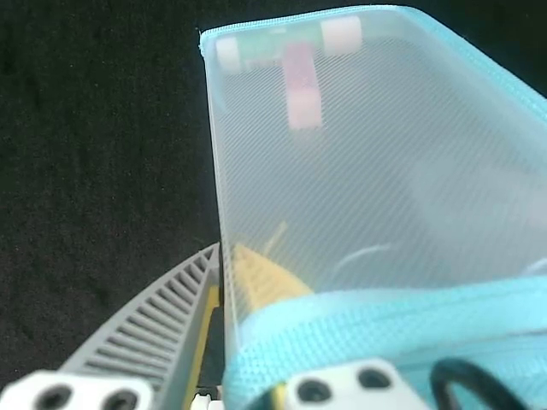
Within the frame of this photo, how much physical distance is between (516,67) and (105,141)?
0.240 metres

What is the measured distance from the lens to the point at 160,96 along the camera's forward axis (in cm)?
22.5

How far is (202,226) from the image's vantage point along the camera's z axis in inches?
9.67

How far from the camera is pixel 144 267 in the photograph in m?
0.252

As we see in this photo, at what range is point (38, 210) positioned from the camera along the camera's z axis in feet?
0.794

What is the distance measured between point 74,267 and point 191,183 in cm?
9.6

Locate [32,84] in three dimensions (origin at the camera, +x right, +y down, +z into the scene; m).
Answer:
(-0.133, -0.066, 0.223)

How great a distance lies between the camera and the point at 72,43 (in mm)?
217

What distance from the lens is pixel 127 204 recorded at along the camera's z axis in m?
0.241

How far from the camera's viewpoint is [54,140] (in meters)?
0.231

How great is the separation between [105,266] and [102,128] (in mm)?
88

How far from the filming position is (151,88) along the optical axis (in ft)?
0.735

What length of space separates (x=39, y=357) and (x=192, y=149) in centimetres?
18.3

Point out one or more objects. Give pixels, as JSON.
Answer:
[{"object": "pouch", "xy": [359, 171]}]

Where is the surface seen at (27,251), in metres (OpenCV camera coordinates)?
(-0.151, 0.033, 0.249)
